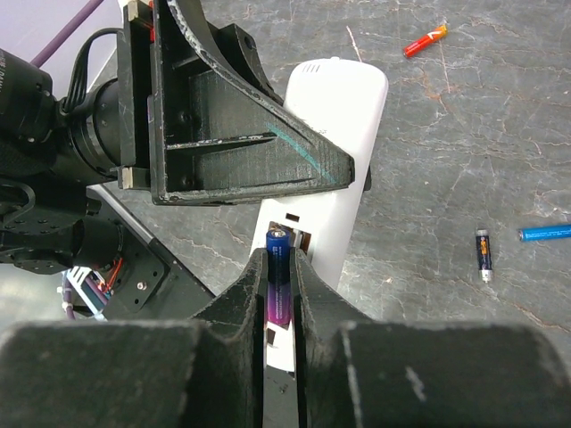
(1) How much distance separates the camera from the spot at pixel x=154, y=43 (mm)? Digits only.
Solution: 154
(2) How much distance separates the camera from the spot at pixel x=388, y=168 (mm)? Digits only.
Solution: 340
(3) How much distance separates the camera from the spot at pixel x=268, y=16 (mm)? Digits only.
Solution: 444
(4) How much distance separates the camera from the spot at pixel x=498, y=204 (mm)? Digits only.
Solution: 296
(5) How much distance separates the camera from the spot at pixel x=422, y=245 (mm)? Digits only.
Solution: 312
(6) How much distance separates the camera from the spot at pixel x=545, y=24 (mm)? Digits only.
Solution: 313
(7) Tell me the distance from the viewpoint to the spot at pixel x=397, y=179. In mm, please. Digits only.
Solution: 334
